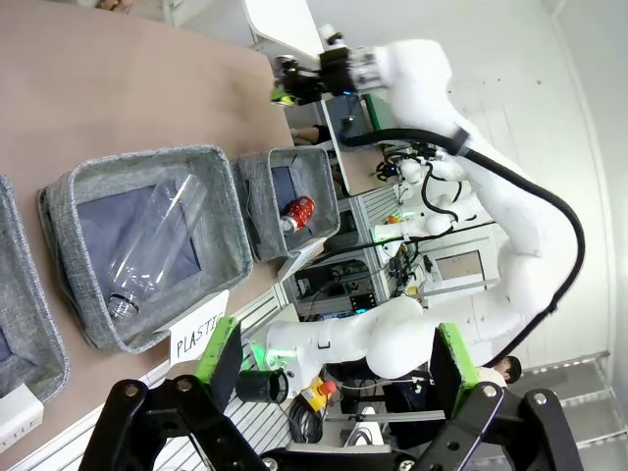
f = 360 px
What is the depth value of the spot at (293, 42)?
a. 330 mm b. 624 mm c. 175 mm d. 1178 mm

d

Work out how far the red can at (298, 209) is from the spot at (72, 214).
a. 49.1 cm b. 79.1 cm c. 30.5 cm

a

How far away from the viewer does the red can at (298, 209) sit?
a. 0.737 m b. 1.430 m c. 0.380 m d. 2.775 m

a

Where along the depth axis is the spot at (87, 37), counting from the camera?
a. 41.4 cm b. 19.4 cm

a

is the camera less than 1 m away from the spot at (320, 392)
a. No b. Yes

b

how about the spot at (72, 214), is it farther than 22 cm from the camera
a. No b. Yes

b

